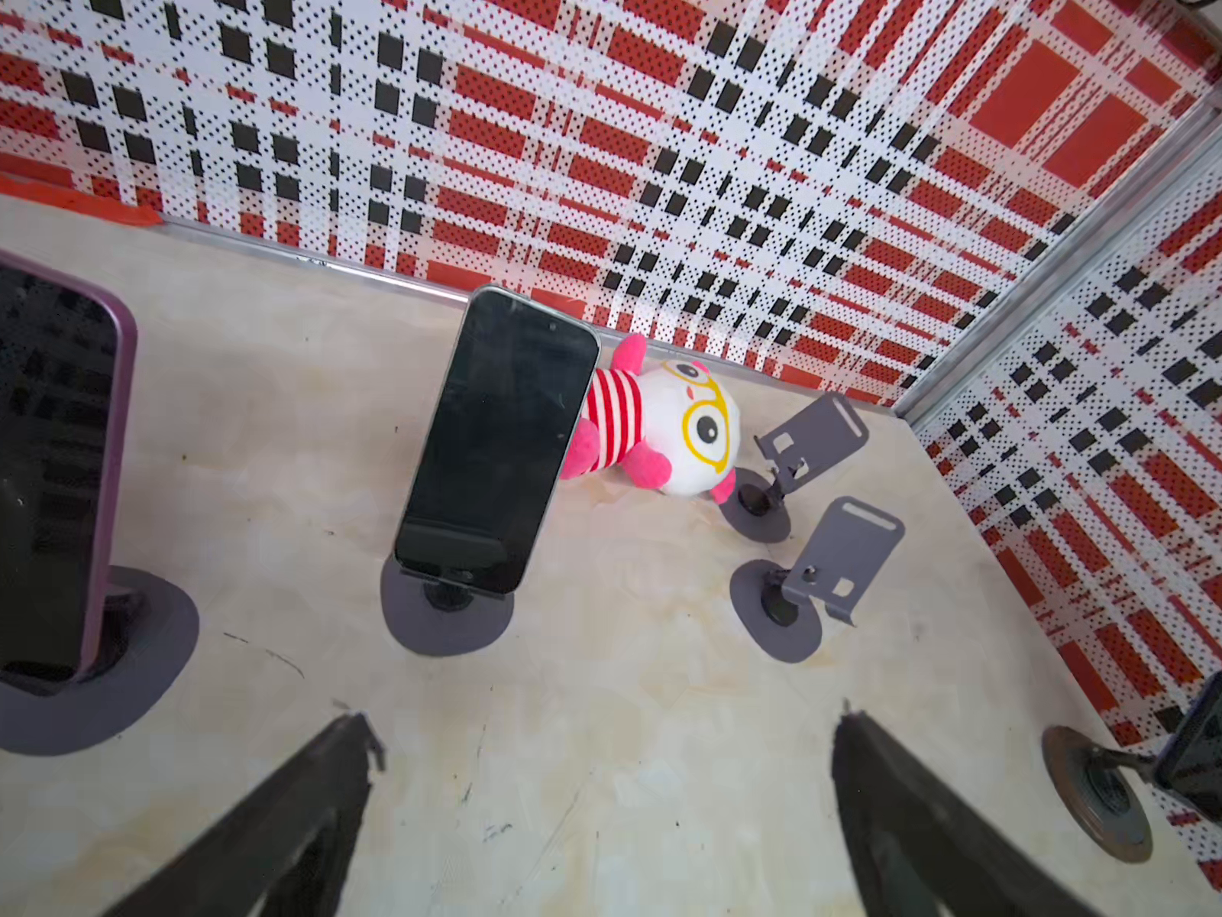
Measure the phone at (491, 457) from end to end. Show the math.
Physical size ~ 14.5 cm
Opposite edges: (452, 582), (541, 305)
Size in pixels = sqrt((541 - 452)**2 + (582 - 305)**2) = 291 px
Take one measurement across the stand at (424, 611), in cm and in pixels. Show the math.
Physical size ~ 7.7 cm
Opposite edges: (381, 598), (500, 635)
Size in pixels = sqrt((500 - 381)**2 + (635 - 598)**2) = 125 px
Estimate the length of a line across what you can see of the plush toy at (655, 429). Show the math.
Physical size ~ 10.6 cm
Opposite edges: (646, 487), (666, 361)
Size in pixels = sqrt((666 - 646)**2 + (487 - 361)**2) = 128 px
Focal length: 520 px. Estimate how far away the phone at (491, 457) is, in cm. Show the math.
Distance from the camera = focal length * physical size / size in pixels = 520 * 14.5 / 291 = 25.9 cm
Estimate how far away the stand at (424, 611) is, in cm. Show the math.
Distance from the camera = focal length * physical size / size in pixels = 520 * 7.7 / 125 = 32.0 cm
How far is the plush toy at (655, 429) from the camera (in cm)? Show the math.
Distance from the camera = focal length * physical size / size in pixels = 520 * 10.6 / 128 = 43.1 cm
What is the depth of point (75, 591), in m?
0.188
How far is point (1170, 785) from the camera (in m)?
0.376
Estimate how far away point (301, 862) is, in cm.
8.0
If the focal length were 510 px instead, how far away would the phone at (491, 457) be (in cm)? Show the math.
Distance from the camera = focal length * physical size / size in pixels = 510 * 14.5 / 291 = 25.4 cm
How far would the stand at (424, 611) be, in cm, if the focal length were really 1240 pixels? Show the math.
Distance from the camera = focal length * physical size / size in pixels = 1240 * 7.7 / 125 = 76.4 cm
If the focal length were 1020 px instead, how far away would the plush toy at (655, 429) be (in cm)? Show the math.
Distance from the camera = focal length * physical size / size in pixels = 1020 * 10.6 / 128 = 84.5 cm
